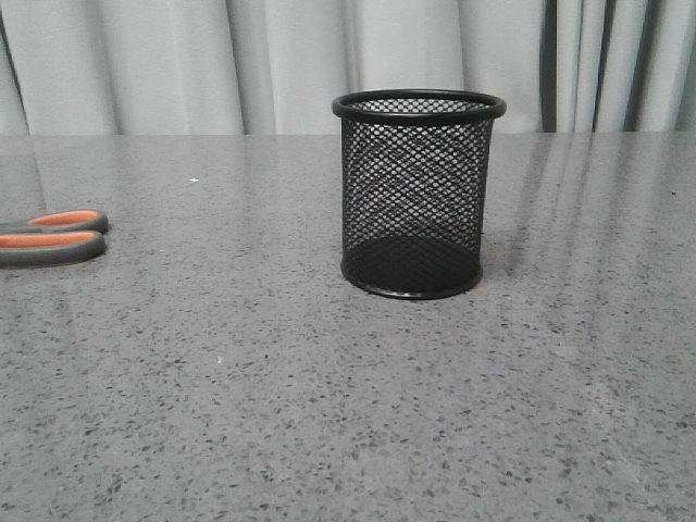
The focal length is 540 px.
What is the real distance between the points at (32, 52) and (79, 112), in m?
0.080
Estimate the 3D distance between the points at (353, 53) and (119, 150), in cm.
32.7
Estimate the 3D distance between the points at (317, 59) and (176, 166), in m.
0.244
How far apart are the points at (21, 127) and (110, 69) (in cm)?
13.2
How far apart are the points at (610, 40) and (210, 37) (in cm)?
48.9
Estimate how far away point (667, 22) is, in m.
0.646
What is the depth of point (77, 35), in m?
0.626
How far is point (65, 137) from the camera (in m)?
0.669
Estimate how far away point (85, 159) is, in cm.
68.4
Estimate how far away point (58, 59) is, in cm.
63.5
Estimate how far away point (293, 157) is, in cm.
68.3
